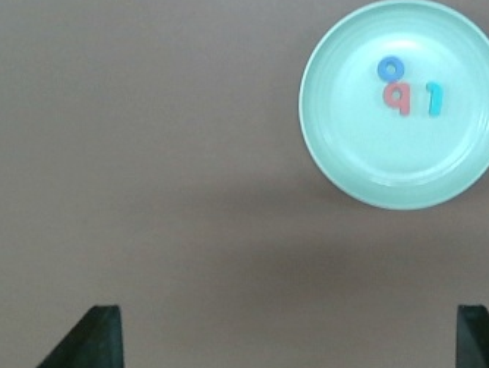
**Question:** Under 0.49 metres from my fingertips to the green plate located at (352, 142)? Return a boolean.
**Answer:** True

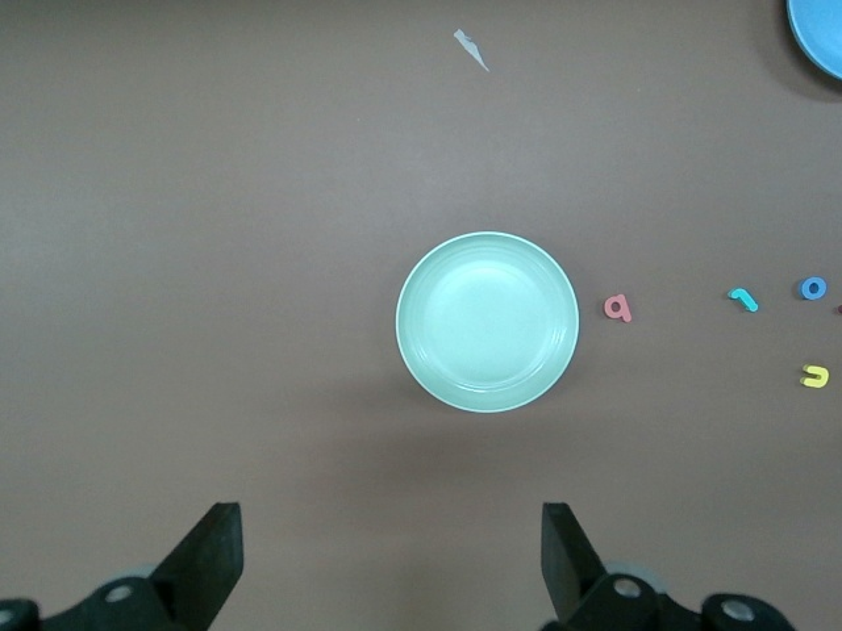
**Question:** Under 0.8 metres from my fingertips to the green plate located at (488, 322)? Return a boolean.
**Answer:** True

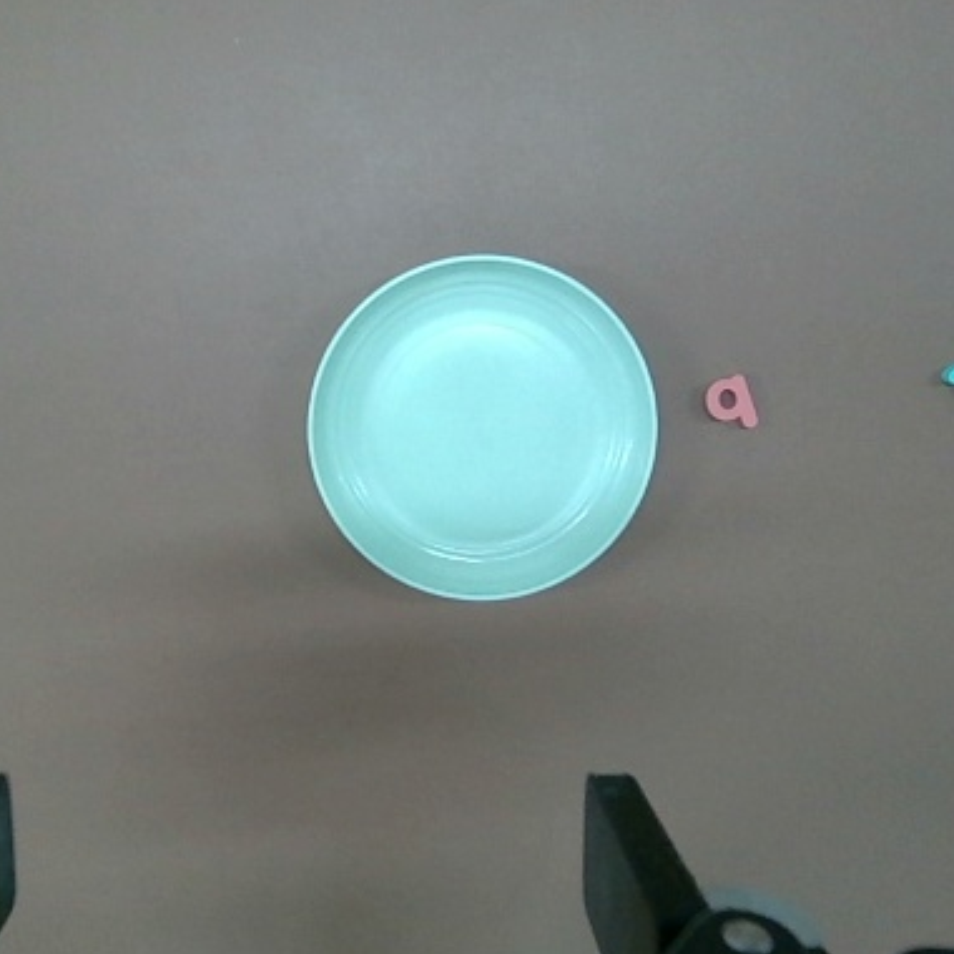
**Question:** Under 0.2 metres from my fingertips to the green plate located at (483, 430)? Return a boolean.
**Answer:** False

